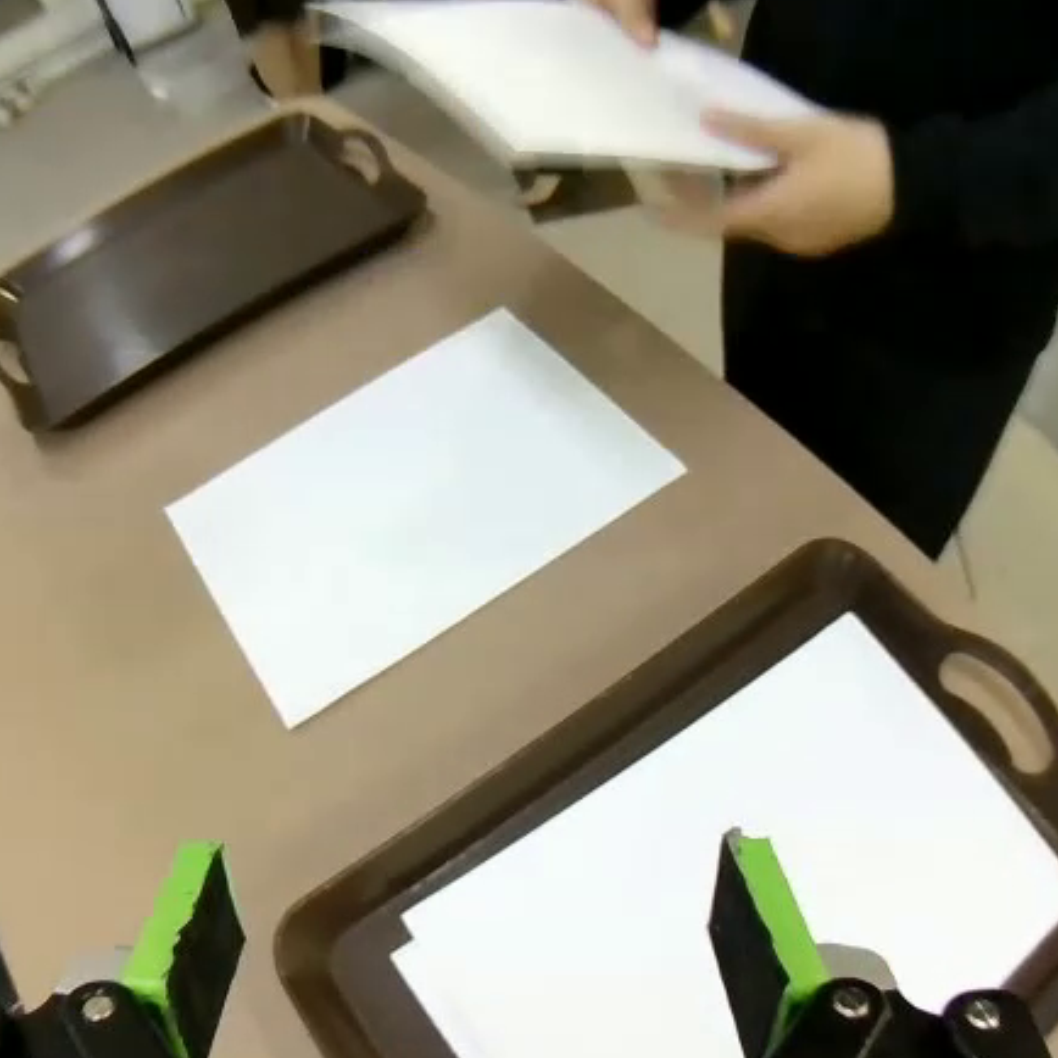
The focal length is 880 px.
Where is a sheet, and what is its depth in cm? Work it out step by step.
Location: (430, 491)
Endpoints: (228, 619), (592, 388)
Span in the image = sqrt((592 - 228)^2 + (619 - 388)^2) = 431 px
Actual span: about 29.1 cm
Depth = focal length * actual span / span in the image = 880 * 29.1 / 431 = 59.4 cm
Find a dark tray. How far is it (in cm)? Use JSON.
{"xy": [284, 205], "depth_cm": 77.4}
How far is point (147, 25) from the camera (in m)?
3.329
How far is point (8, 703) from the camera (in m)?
0.544
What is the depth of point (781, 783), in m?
0.432
